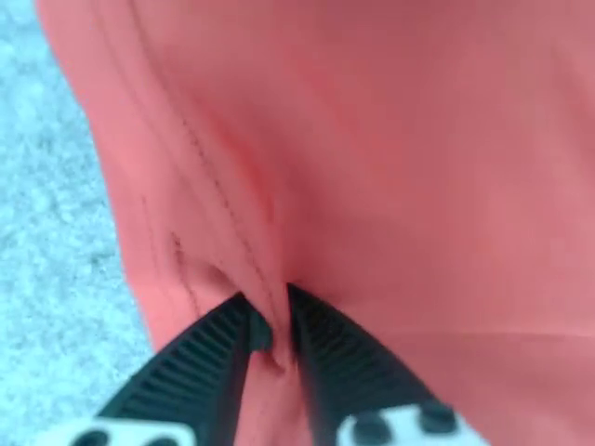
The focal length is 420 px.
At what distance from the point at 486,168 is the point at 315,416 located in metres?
0.072

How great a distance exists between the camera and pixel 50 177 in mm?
112

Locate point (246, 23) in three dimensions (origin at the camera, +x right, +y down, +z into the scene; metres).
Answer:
(-0.011, -0.044, 0.093)

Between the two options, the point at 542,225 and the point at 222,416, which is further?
the point at 542,225

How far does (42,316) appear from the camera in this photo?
0.414ft

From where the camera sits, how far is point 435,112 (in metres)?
0.100

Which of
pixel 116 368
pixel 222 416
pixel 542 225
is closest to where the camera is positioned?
pixel 222 416

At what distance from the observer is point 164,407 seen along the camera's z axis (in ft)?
0.267

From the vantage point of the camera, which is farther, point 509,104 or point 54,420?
point 54,420

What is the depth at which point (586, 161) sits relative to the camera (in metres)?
0.104

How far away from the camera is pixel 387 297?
120 millimetres

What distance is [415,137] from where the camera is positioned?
102 millimetres

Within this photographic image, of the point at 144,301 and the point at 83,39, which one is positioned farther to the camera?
the point at 144,301

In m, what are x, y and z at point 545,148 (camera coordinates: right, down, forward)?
(0.061, -0.019, 0.103)

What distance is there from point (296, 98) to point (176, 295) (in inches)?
2.45

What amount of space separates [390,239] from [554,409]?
0.252ft

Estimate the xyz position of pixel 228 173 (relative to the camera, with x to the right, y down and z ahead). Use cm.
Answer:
(-1.7, -1.3, 10.6)

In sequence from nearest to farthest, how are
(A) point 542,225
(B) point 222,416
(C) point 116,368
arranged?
(B) point 222,416 → (A) point 542,225 → (C) point 116,368

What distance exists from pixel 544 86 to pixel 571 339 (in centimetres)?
7.2

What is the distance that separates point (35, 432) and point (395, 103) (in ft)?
0.508

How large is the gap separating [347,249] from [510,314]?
0.051 meters

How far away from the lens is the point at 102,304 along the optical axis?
0.125 m

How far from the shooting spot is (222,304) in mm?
116
